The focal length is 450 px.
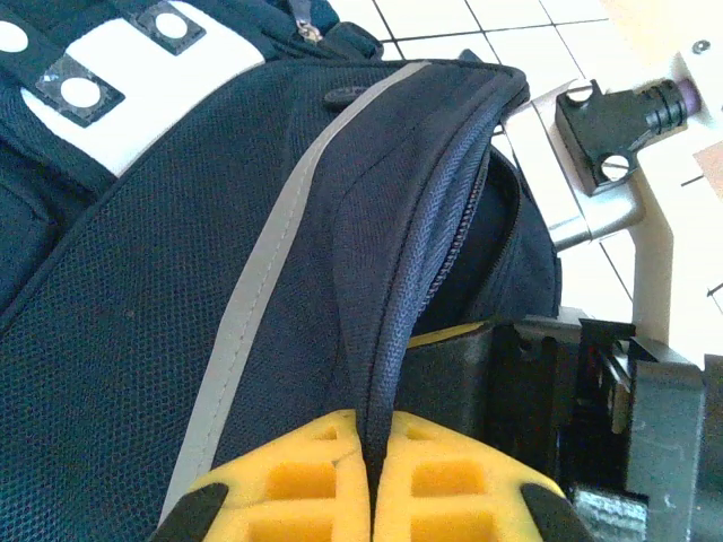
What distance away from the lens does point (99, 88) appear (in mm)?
190

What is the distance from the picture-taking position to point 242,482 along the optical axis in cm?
6.4

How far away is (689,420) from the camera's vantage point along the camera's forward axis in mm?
74

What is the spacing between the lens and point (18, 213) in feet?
0.531

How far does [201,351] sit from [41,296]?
5.7cm

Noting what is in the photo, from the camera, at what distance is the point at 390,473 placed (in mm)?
66

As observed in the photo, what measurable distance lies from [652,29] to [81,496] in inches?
25.23

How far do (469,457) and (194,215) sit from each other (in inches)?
5.37

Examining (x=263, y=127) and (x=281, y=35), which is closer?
(x=263, y=127)

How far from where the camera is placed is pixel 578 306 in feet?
1.121

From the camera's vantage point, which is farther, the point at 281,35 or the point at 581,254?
the point at 581,254

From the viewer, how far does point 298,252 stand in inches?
5.64

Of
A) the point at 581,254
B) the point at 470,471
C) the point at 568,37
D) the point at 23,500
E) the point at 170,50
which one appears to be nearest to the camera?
the point at 470,471

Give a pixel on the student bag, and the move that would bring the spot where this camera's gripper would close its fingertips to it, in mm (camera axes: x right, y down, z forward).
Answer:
[170, 294], offset (-67, -27, 60)

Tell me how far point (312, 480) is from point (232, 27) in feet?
0.789

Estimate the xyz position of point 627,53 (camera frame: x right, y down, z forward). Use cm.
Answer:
(29.2, -24.0, 48.2)

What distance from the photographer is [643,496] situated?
0.078 metres

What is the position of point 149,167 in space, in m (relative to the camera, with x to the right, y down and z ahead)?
(-0.083, -0.042, 0.175)
